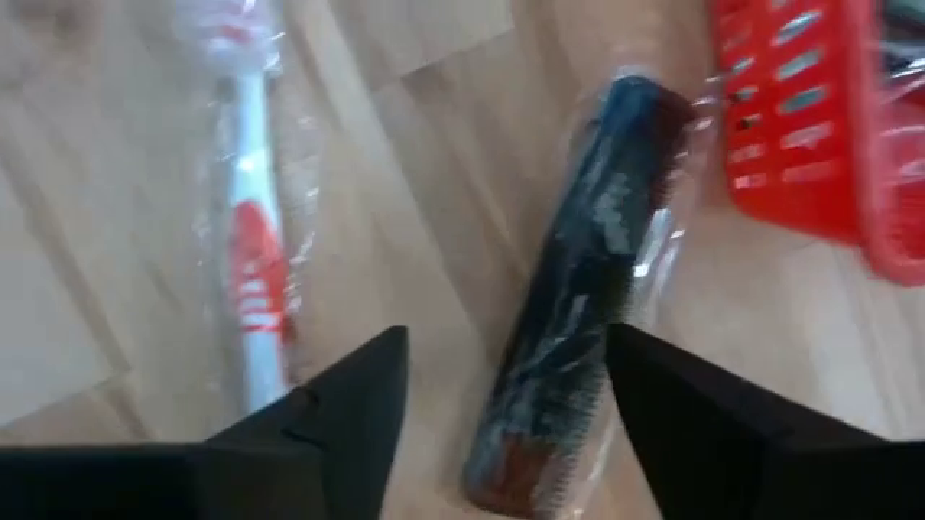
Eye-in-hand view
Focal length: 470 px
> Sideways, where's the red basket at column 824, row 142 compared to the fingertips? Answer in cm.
right 5.8
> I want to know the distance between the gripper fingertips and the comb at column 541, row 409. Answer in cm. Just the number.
2.4
